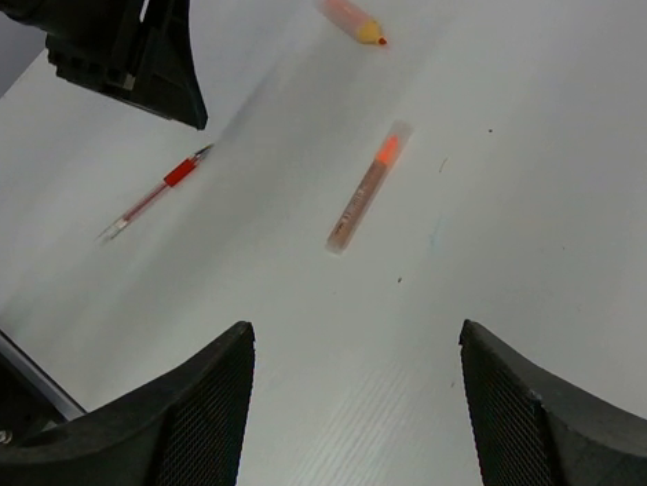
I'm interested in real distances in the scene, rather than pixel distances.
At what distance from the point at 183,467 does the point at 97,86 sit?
31.8 cm

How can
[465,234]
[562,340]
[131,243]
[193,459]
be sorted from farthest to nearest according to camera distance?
[131,243] > [465,234] > [562,340] > [193,459]

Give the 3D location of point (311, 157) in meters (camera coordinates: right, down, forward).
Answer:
(-0.009, -0.071, 0.453)

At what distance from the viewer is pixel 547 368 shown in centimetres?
32.0

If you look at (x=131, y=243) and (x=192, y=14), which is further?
(x=192, y=14)

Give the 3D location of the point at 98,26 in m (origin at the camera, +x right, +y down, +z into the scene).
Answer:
(-0.134, -0.129, 0.335)

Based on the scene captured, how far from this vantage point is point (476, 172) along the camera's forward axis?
15.51 inches

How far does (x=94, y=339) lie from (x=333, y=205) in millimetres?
224

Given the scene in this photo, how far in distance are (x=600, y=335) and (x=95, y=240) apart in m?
0.419

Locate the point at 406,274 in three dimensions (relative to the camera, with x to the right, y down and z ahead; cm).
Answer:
(5.9, 2.3, 37.9)

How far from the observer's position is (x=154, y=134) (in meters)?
0.530

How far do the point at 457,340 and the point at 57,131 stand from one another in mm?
471

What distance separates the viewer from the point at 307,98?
0.483m

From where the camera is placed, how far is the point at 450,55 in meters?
0.450

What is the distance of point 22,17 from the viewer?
313mm

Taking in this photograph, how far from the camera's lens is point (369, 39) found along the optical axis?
483 millimetres

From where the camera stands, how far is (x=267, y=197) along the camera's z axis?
17.73 inches

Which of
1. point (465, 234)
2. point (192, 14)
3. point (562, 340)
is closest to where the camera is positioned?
point (562, 340)

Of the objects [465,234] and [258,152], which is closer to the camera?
[465,234]

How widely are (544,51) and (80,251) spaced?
16.97 inches

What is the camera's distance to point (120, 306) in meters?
0.455

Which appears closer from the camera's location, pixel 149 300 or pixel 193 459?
pixel 193 459

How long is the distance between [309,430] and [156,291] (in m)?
0.178
